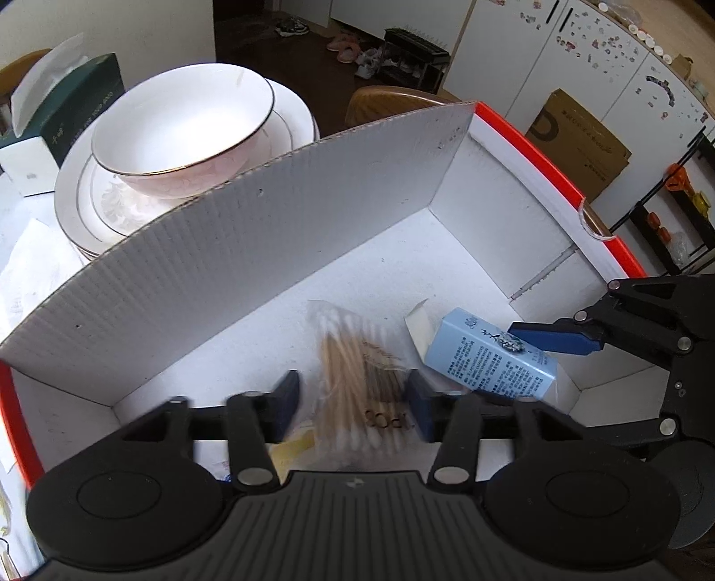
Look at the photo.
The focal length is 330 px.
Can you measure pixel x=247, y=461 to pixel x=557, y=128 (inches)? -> It's about 62.5 in.
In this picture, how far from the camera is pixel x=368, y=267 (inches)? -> Roughly 9.0 in.
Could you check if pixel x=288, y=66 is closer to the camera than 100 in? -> yes
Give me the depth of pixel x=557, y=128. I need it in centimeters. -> Looks like 111.9 cm.
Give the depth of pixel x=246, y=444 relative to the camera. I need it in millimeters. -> The depth is 72 mm.
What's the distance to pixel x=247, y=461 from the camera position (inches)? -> Roughly 2.6 in from the viewpoint.
